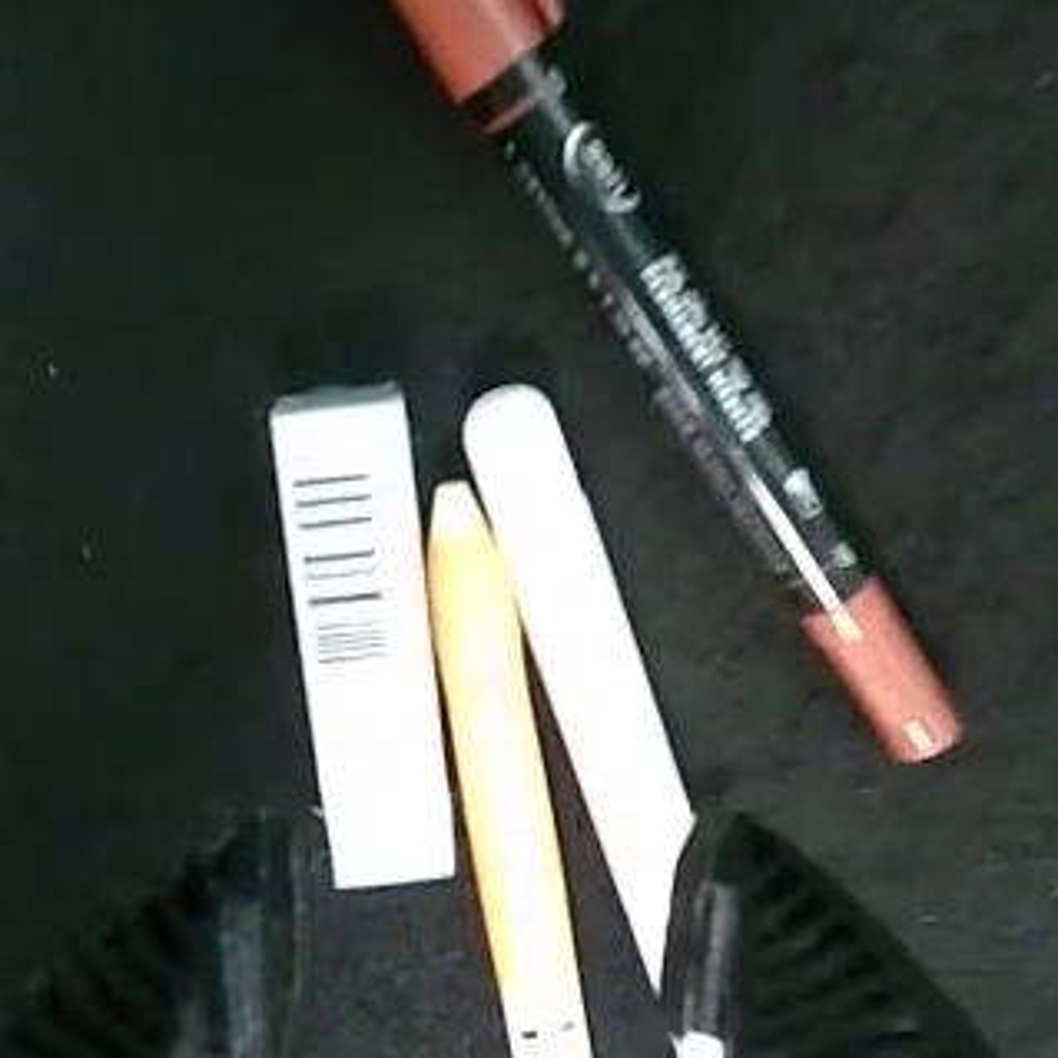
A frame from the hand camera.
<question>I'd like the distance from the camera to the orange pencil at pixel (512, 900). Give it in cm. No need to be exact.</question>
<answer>20 cm</answer>
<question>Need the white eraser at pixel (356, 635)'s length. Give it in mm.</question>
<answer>66 mm</answer>
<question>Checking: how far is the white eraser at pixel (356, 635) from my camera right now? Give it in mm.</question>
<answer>189 mm</answer>
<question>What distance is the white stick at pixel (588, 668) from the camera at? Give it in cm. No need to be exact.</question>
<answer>19 cm</answer>
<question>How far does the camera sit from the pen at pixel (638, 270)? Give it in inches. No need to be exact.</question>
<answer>7 in</answer>
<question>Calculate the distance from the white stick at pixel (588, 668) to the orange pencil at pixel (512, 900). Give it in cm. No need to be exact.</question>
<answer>3 cm</answer>
